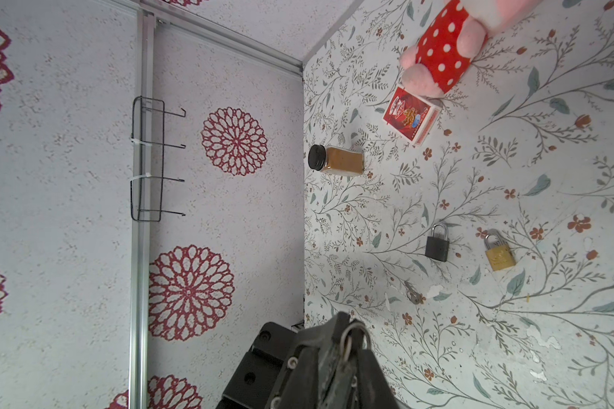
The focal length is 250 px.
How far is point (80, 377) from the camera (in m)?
0.485
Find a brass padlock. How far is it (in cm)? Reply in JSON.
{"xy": [499, 254], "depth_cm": 29.6}
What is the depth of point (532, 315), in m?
0.278
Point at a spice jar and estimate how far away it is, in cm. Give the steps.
Position in the image: (331, 160)
Edges: (308, 156), (363, 165)
Size in the image = √((363 - 308)² + (165 - 156)²) = 56 px
Actual size ≈ 11.1 cm
Distance = focal length × actual size / size in the image = 250 × 11.1 / 56 = 49.6 cm
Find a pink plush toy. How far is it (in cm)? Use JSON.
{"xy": [434, 61], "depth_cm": 31.1}
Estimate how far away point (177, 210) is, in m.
0.592
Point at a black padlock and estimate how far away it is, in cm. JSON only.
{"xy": [436, 245], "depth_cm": 36.3}
